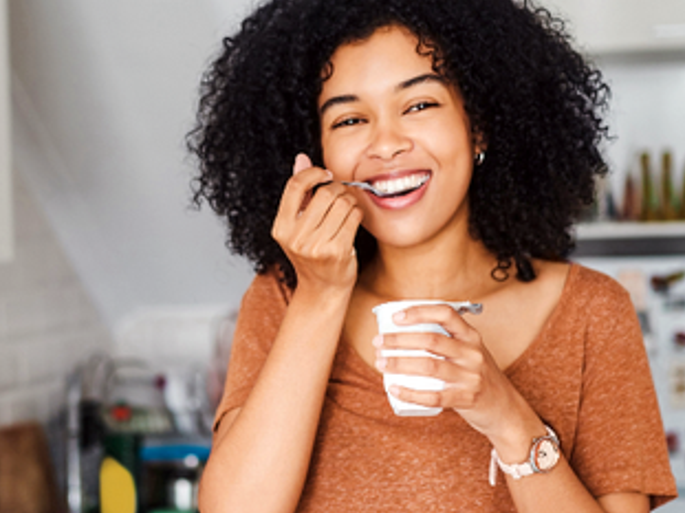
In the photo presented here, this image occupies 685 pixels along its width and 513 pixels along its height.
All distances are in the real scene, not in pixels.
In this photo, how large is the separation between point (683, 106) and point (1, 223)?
2.16 m

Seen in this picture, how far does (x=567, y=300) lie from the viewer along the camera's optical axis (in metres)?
1.45

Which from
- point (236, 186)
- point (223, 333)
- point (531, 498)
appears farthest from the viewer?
point (223, 333)

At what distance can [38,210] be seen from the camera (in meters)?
3.19

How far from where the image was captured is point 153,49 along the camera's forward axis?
2891 millimetres

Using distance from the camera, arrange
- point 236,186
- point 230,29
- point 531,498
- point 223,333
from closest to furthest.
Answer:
point 531,498
point 236,186
point 230,29
point 223,333

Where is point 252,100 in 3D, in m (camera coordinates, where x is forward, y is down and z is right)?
(1.56, -0.16, -0.09)

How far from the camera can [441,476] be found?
138cm

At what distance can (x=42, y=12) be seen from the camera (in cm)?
283

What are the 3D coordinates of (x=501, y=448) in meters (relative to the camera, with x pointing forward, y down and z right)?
(1.28, 0.16, 0.13)

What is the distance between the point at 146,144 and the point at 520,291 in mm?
1739

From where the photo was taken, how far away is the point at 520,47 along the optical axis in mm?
1492

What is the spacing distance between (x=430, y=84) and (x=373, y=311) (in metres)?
0.23

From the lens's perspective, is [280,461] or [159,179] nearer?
[280,461]

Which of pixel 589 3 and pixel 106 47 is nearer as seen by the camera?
pixel 106 47

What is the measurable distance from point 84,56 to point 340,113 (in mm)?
1577

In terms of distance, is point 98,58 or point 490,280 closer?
point 490,280

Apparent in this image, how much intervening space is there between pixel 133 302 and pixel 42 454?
0.53 meters

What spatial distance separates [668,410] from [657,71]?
0.85 metres

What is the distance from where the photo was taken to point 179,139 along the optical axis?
308 cm

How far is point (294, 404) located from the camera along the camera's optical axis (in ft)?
4.37

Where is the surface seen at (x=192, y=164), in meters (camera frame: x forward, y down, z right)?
(3.03, -0.19, -0.30)

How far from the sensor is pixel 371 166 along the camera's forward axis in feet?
4.60
